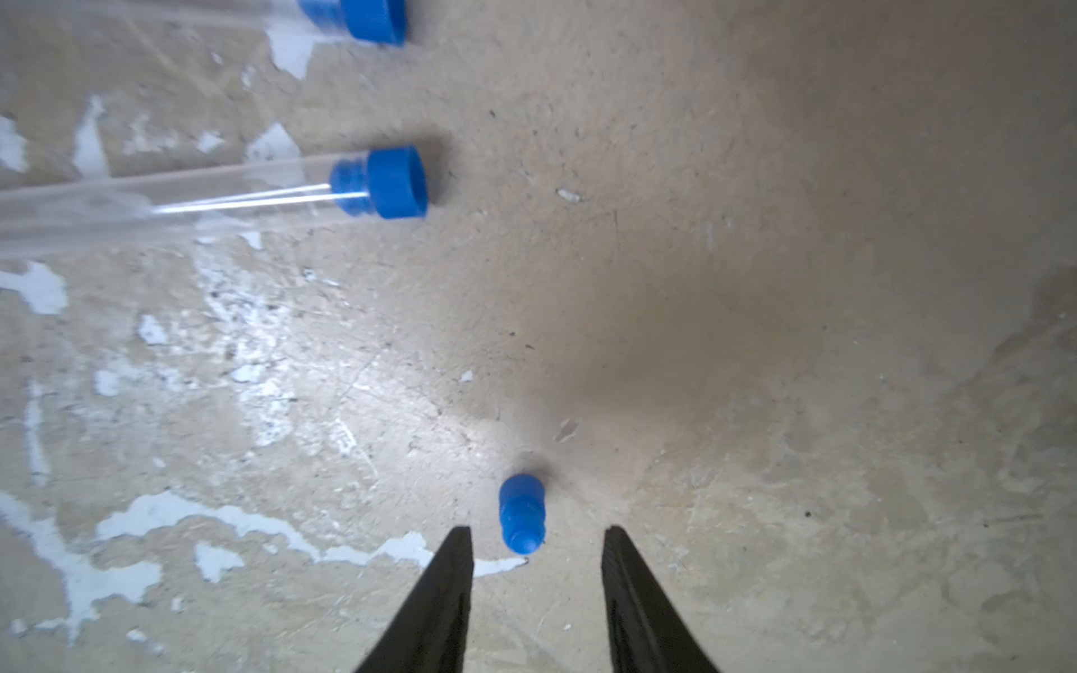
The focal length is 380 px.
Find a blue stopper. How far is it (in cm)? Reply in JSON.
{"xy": [521, 496], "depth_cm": 12.4}
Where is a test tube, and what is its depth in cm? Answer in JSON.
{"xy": [170, 206], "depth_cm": 9.9}
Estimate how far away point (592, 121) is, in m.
0.103
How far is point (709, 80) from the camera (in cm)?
10.3
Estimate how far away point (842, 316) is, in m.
0.125
